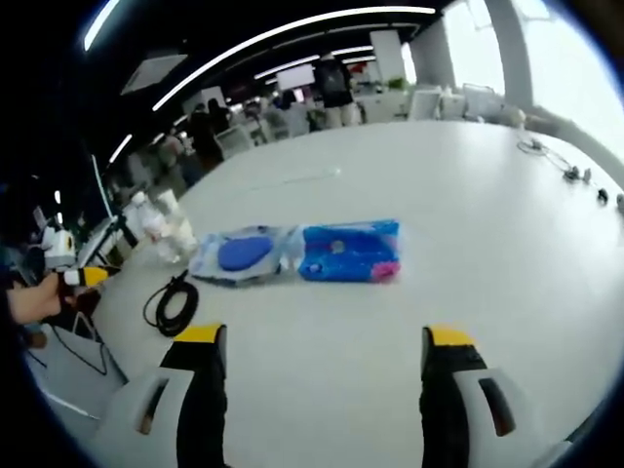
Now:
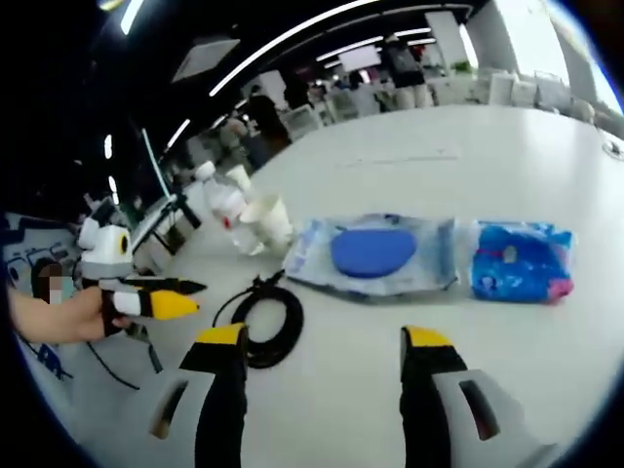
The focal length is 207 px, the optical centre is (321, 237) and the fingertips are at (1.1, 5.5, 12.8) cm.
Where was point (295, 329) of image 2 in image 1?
[192, 308]
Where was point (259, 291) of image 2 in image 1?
[174, 286]
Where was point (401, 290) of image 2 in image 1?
[251, 275]
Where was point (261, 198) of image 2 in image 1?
[175, 219]
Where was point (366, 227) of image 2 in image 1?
[244, 236]
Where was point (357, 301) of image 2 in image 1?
[229, 286]
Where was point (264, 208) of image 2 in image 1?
[176, 225]
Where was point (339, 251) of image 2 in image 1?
[223, 254]
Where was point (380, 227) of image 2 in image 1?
[253, 235]
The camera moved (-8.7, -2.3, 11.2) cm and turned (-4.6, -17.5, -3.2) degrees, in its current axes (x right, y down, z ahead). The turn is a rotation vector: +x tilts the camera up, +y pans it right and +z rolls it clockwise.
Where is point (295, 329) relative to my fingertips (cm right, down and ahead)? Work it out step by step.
In image 1: (192, 308)
Lens distortion: too large to triangulate
Depth ≈ 20.0 cm
Right of the camera ≈ -2.7 cm
Down from the camera ≈ 9.6 cm
Offset = (right, down, depth) - fingertips = (-2.7, 9.6, 20.0) - (1.1, 5.5, 12.8) = (-3.8, 4.1, 7.2) cm
Between the fingers? no
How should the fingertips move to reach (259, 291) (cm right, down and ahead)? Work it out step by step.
In image 1: (174, 286)
Lens distortion: too large to triangulate
Depth ≈ 25.7 cm
Right of the camera ≈ -8.1 cm
Down from the camera ≈ 7.0 cm
Offset = (right, down, depth) - fingertips = (-8.1, 7.0, 25.7) - (1.1, 5.5, 12.8) = (-9.2, 1.5, 12.9) cm
Between the fingers? no
